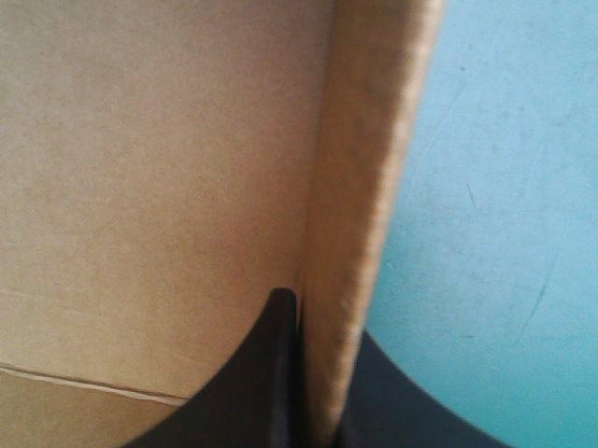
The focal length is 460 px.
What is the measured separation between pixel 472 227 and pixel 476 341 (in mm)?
52

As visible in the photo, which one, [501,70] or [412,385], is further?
[501,70]

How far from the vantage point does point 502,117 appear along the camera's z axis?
0.203 m

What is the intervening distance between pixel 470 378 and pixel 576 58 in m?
0.148

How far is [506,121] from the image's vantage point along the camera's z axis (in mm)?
203

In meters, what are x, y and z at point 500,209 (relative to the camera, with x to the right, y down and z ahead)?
(0.090, 0.003, 0.206)

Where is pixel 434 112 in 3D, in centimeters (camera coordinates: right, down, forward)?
(6.0, -4.0, 20.5)

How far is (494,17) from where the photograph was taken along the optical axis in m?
0.200

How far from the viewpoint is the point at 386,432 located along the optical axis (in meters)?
0.062

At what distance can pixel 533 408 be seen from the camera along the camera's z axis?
0.693 feet

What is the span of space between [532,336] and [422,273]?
56 mm

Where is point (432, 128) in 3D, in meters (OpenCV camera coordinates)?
(0.059, -0.033, 0.205)

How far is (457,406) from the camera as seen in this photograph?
21.3cm

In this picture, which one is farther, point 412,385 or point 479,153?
point 479,153

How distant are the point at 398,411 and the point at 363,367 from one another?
1.4 cm

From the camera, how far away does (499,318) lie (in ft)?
0.686

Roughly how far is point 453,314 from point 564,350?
5.1cm

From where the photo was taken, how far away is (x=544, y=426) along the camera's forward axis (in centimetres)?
21.2

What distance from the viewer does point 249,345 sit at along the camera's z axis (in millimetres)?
90

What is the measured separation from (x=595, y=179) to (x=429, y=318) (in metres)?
0.094
